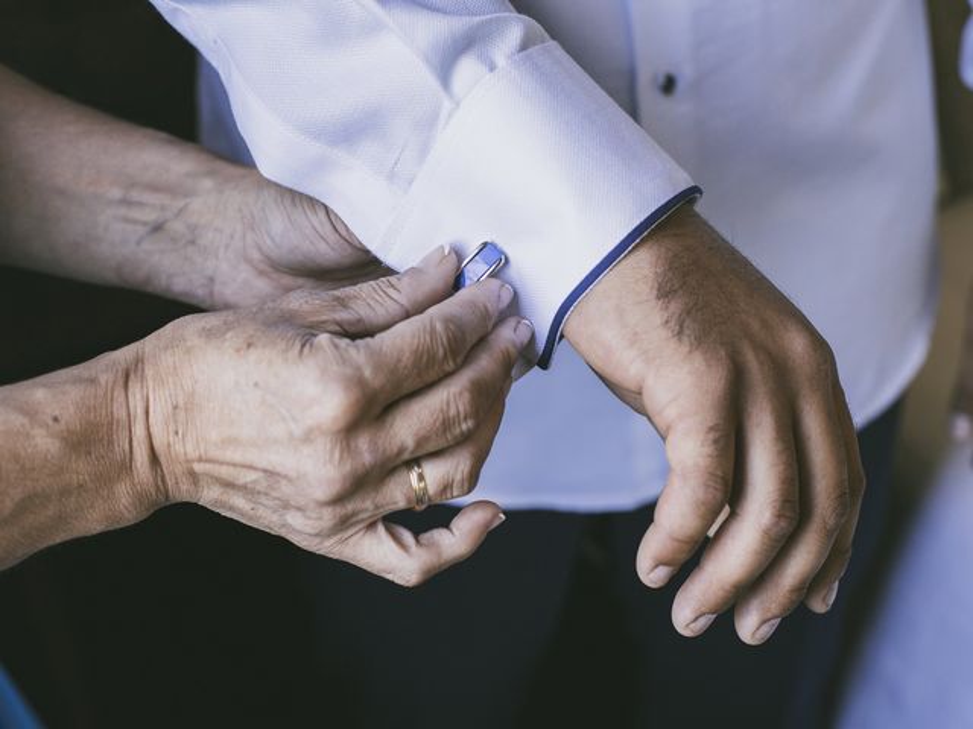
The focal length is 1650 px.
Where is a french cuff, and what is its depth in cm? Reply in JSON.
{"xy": [538, 187], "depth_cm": 63.5}
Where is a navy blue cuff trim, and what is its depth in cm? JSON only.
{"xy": [605, 266], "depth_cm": 63.0}
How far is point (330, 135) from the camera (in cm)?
66.2
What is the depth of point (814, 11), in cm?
76.2
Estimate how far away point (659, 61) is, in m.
0.746
